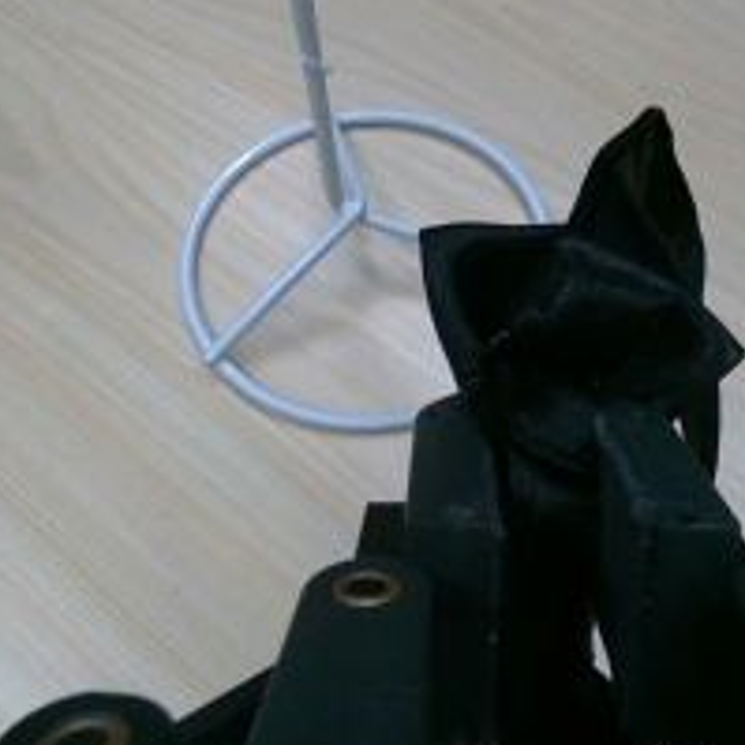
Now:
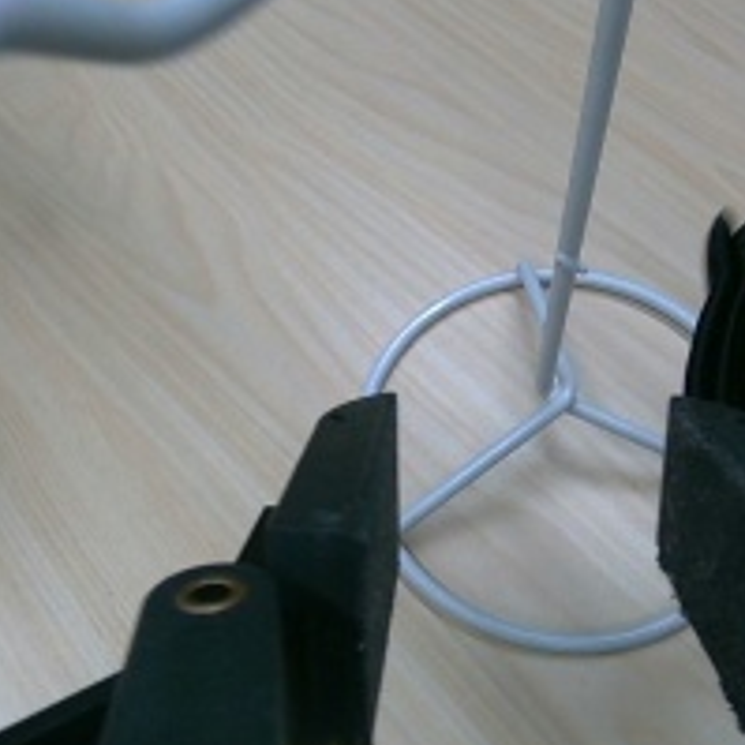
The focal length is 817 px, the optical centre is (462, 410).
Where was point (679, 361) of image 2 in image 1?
[474, 181]
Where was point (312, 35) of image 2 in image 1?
out of view
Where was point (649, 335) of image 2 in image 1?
[443, 160]
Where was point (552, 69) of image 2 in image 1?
out of view
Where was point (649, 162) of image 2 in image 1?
[438, 8]
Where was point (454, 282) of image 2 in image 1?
[261, 133]
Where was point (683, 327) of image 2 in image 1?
[476, 154]
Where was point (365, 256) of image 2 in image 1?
[176, 119]
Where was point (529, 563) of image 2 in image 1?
[347, 364]
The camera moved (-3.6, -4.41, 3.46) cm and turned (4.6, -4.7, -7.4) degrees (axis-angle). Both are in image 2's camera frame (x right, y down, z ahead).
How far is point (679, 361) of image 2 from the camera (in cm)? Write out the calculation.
In image 1: (474, 181)
Lens distortion: small
Corrected for the turn = (474, 181) rotated by (-4.6, 4.7, 7.4) degrees = (565, 257)
Shift in x = 565 − 679 = -114 px
Pixels from centre = 565 − 462 = 103 px
Depth = (focal length × move right − pixels from centre × move ahead) ÷ shift = (817 × (-3.6) − 103 × 3.46) ÷ (-114) = (-2941.2 − 356.38) ÷ (-114) = -3297.58 ÷ (-114) = 28.9 cm
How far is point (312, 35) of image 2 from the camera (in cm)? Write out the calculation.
In image 1: out of view, so can't triangulate
Depth ≈ 36.7 cm
